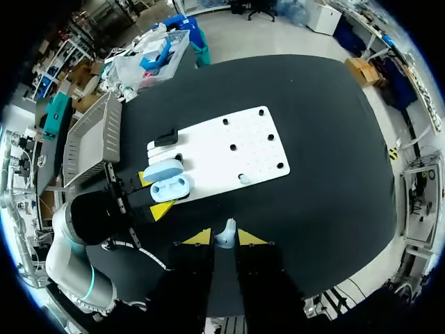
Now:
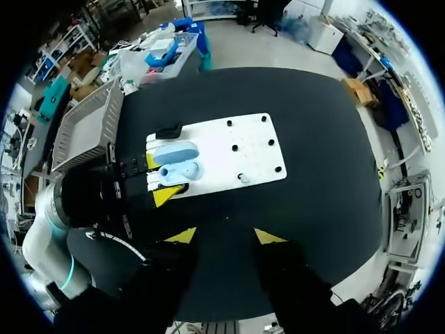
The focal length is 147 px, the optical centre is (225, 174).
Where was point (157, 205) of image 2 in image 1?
[155, 219]
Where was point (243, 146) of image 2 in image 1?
[241, 144]
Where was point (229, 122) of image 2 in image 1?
[224, 120]
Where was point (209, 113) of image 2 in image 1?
[205, 113]
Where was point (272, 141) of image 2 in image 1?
[271, 136]
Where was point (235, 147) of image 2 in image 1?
[233, 146]
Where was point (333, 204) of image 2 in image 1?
[341, 197]
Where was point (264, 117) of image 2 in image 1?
[261, 110]
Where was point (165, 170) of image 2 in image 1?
[157, 188]
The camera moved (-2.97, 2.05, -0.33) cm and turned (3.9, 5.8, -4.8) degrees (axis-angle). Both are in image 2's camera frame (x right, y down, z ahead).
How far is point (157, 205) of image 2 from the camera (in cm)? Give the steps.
Match in image 1: (155, 219)
Lens distortion: too large to triangulate
Depth ≈ 15.0 cm
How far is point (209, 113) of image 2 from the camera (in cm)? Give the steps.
Match in image 1: (205, 113)
Lens distortion: too large to triangulate
Depth ≈ 32.9 cm
